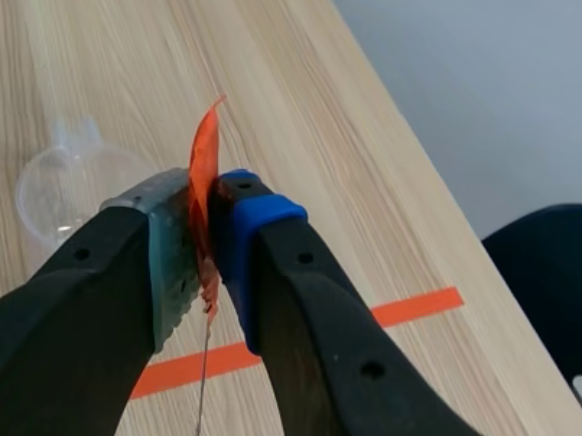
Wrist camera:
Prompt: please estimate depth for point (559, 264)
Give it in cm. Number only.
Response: 61.0

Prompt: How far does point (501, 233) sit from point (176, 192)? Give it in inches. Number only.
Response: 23.3

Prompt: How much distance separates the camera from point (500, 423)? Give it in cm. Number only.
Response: 49.0

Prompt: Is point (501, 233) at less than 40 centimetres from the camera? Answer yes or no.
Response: No

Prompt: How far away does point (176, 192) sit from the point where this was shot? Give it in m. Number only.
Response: 0.113

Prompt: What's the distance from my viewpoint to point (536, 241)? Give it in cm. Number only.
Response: 62.1

